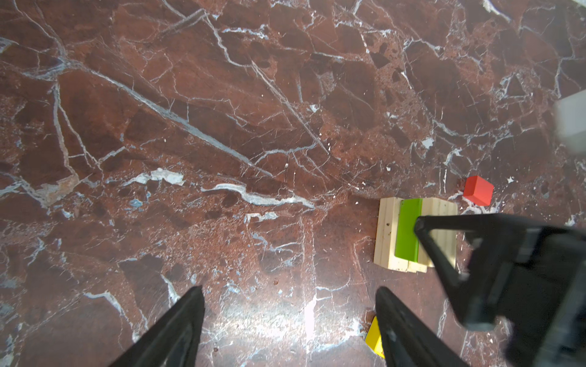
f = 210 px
The red cube at (479, 189) and the yellow cube at (373, 337) differ in distance from the gripper's fingertips, and the farther object is the red cube.
As the camera sees it, getting the yellow cube at (373, 337) to the lime-green bar at (407, 243) takes a move of 3.0 centimeters right, 10.1 centimeters up and 1.5 centimeters back.
